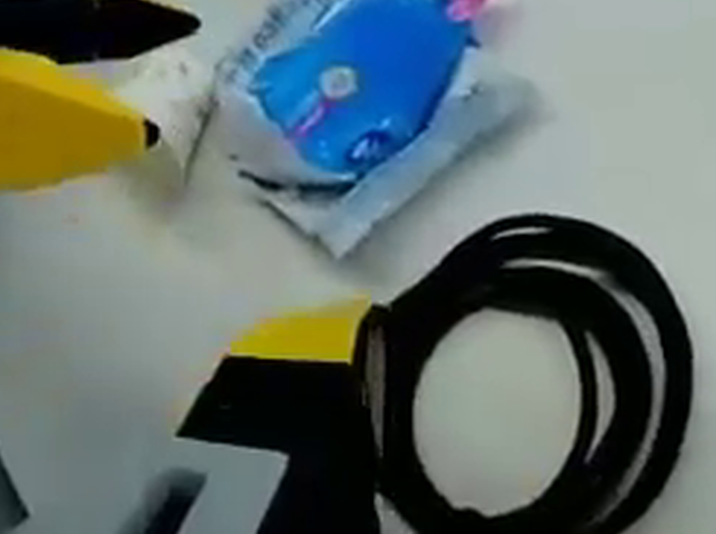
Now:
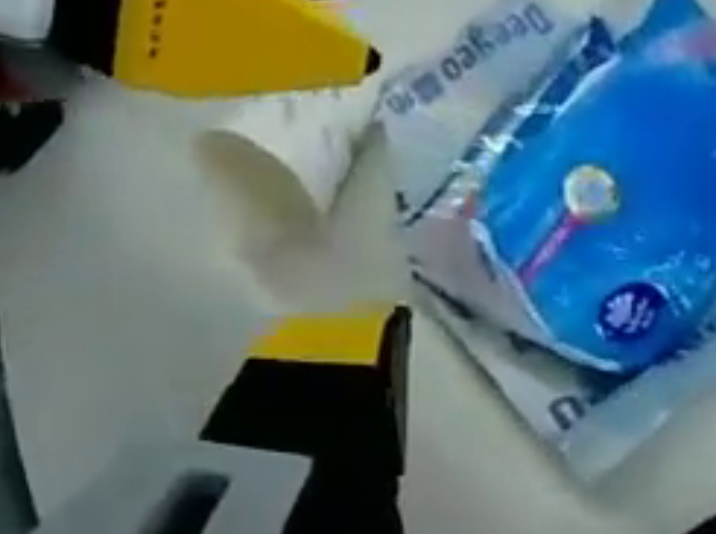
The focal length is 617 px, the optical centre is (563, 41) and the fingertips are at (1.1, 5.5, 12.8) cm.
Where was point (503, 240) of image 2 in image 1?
[278, 118]
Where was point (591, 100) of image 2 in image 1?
[336, 23]
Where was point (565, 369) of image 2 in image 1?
[330, 196]
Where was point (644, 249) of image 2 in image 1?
[376, 110]
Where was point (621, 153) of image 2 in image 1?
[358, 53]
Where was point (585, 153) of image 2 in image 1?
[333, 57]
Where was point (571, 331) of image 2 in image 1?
[326, 166]
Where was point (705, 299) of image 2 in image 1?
[416, 130]
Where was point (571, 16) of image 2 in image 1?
out of view
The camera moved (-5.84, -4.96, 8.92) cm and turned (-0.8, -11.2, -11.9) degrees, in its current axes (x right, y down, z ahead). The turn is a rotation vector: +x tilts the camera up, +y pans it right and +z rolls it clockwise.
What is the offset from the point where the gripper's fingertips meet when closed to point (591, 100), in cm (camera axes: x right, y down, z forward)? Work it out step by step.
Same point in image 1: (336, 23)
Lens distortion: too large to triangulate
Estimated depth ~ 21.1 cm
Right of the camera = (x - centre x) * depth / focal length = (591 - 563) * 21.1 / 617 = 1.0 cm
Down from the camera = (y - centre y) * depth / focal length = (100 - 41) * 21.1 / 617 = 2.0 cm
Offset = (right, down, depth) - fingertips = (1.0, 2.0, 21.1) - (1.1, 5.5, 12.8) = (-0.1, -3.5, 8.3) cm
Between the fingers? no
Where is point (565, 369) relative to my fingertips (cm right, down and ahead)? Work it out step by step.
Same point in image 1: (330, 196)
Lens distortion: too large to triangulate
Estimated depth ~ 15.7 cm
Right of the camera ~ 0.0 cm
Down from the camera ~ 9.3 cm
Offset = (right, down, depth) - fingertips = (0.0, 9.3, 15.7) - (1.1, 5.5, 12.8) = (-1.1, 3.8, 2.9) cm
Between the fingers? no
